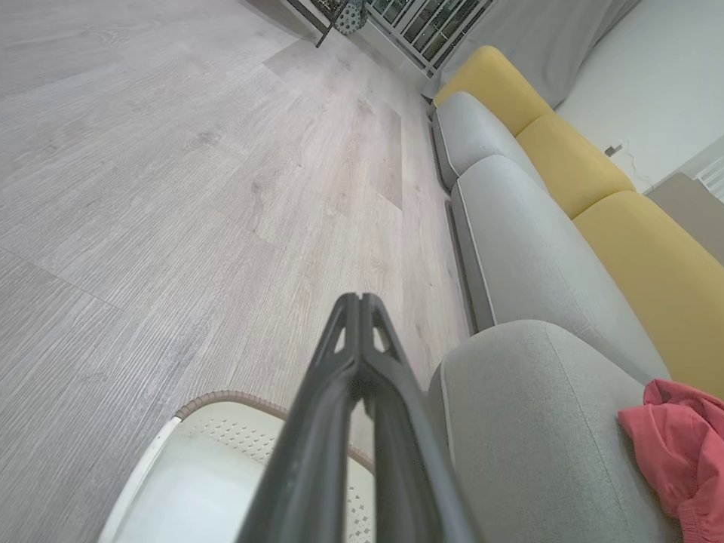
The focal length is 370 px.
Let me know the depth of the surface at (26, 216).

Approx. 0.521m

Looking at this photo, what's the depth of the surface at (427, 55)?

Approx. 3.510m

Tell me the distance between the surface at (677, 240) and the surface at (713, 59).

Approx. 1.628m

